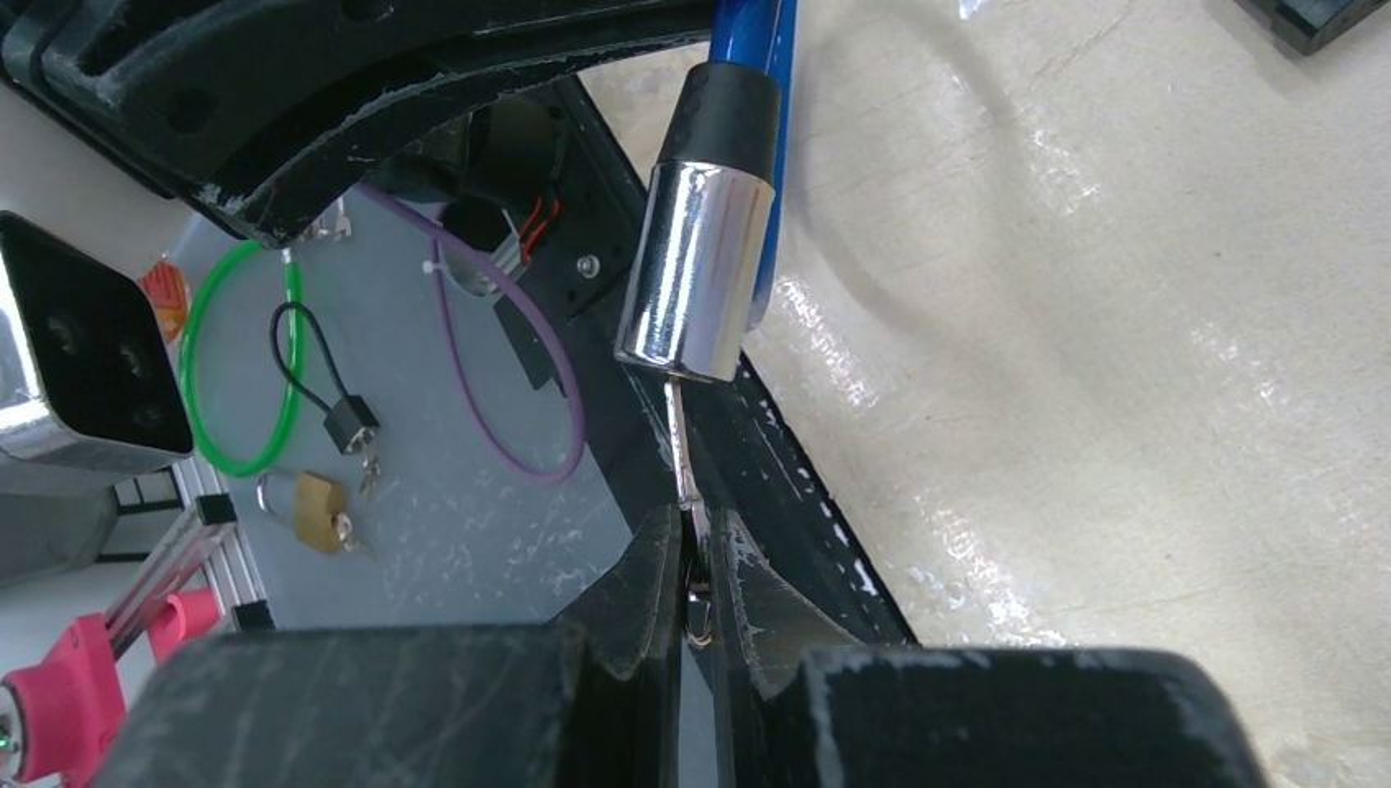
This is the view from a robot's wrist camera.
breadth of the chrome cylinder at (688, 304) (inches): 0.9
length (the chrome cylinder at (688, 304)) (inches): 1.5
the chrome cylinder at (688, 304) depth (inches): 5.2
